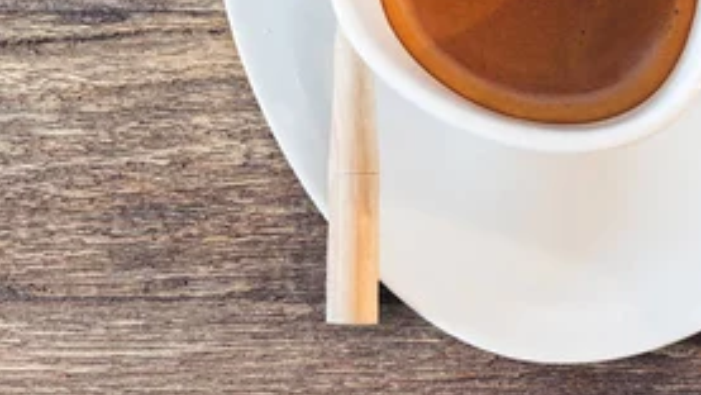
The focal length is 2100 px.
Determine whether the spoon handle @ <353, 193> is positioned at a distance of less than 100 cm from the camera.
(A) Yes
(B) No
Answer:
(A) Yes
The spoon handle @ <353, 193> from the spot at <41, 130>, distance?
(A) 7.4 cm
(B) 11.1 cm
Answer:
(A) 7.4 cm
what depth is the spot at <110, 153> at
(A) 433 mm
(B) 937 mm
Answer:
(A) 433 mm
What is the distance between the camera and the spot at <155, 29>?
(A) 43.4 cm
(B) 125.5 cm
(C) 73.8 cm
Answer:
(A) 43.4 cm
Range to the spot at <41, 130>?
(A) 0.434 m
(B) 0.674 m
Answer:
(A) 0.434 m
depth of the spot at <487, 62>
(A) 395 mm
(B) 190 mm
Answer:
(A) 395 mm
